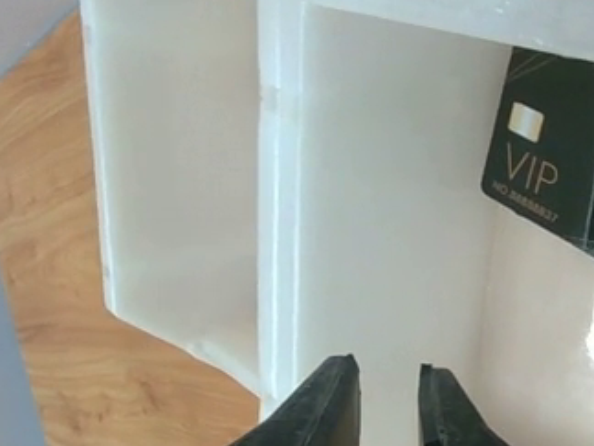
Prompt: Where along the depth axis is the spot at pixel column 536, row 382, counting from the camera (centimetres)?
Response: I'd say 24.2 centimetres.

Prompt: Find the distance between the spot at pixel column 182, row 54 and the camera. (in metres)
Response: Looks like 0.297 metres.

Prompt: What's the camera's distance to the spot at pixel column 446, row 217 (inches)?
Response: Estimated at 9.2 inches.

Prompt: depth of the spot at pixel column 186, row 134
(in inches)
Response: About 12.2 inches.

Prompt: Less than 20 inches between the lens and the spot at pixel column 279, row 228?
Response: yes

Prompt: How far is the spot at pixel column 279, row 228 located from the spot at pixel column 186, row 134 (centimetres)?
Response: Looks like 11.3 centimetres.

